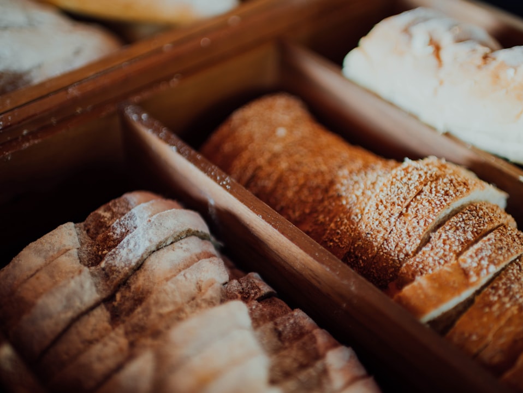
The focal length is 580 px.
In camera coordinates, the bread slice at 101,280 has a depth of 337 mm.
